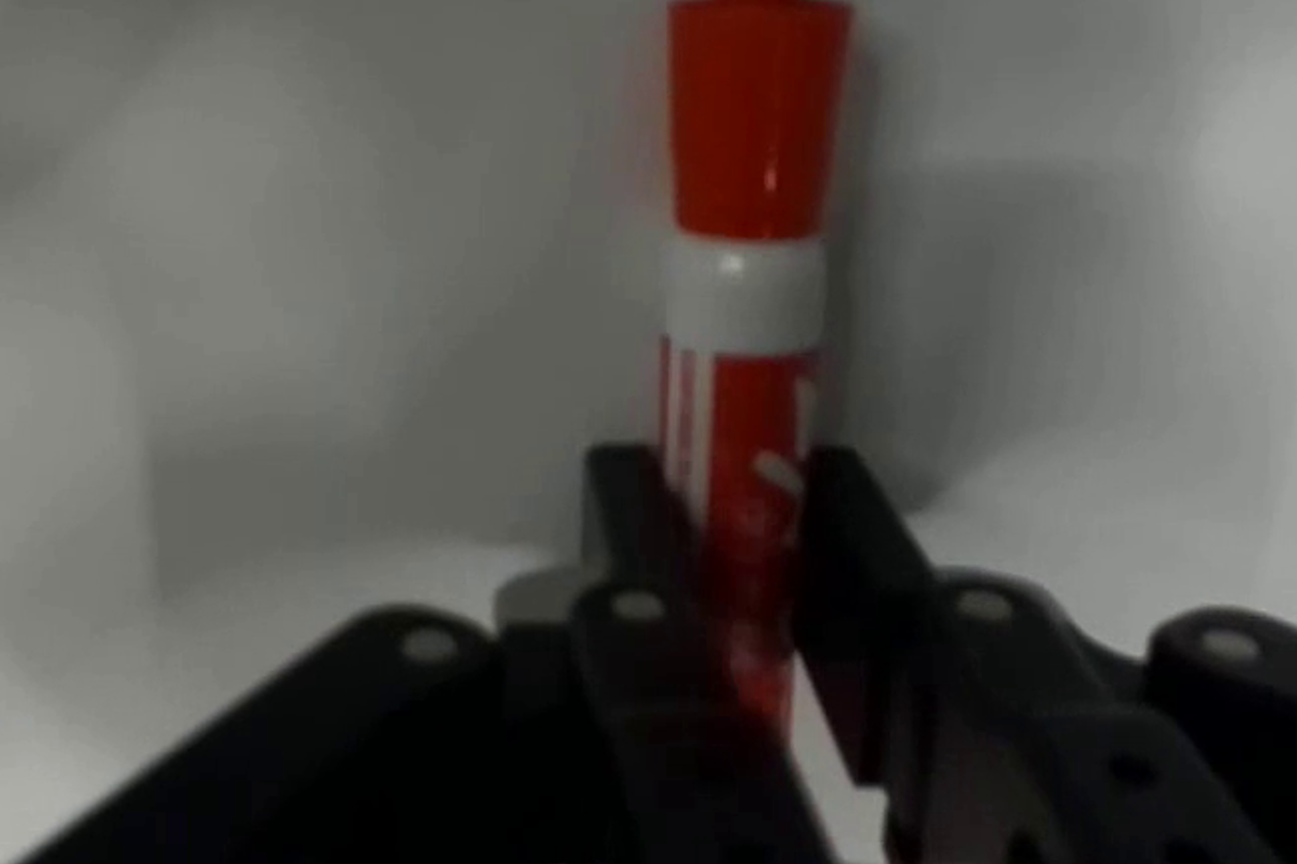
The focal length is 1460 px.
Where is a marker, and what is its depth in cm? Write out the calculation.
Pixel: (757, 38)
Edge pixels: (664, 337), (818, 342)
Apparent size = sqrt((818 - 664)^2 + (342 - 337)^2) = 154 px
True size: about 1.6 cm
Depth = focal length * true size / apparent size = 1460 * 1.6 / 154 = 15.2 cm
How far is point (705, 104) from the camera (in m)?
0.149
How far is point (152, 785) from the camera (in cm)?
10.3
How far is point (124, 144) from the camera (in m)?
0.157
